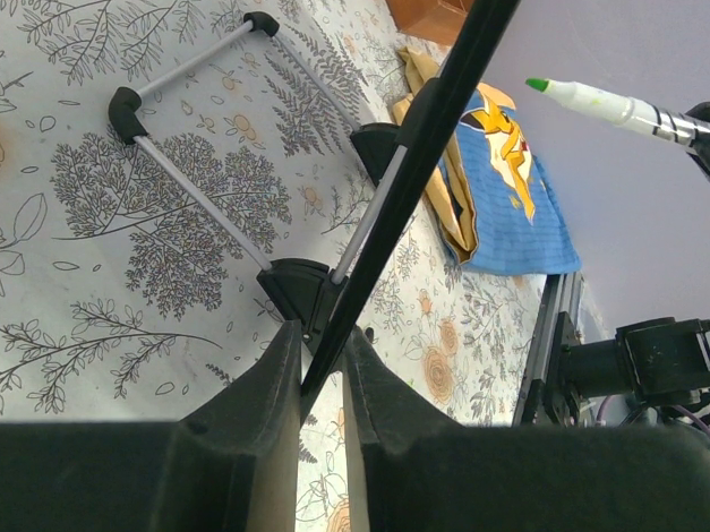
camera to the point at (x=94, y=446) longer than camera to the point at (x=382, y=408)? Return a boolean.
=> False
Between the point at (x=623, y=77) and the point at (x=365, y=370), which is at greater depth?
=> The point at (x=623, y=77)
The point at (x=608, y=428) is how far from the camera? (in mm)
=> 35mm
